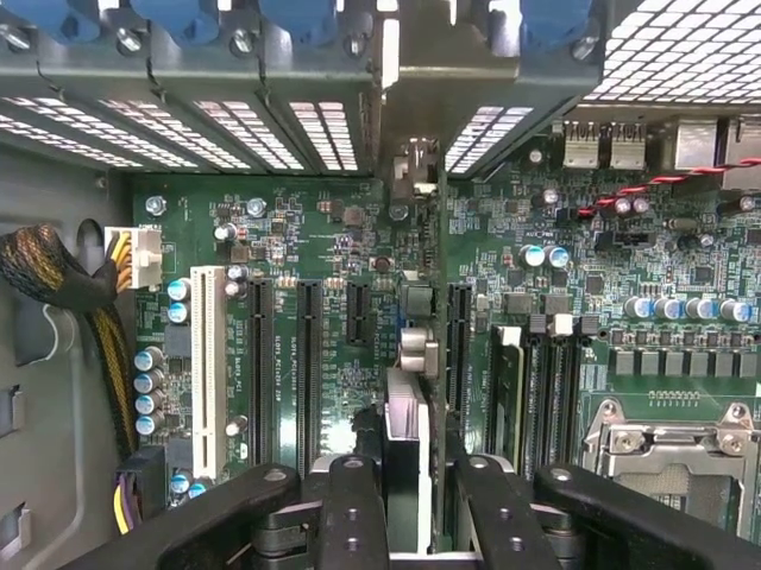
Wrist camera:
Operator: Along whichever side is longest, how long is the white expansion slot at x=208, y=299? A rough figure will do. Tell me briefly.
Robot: It's 3 inches long.
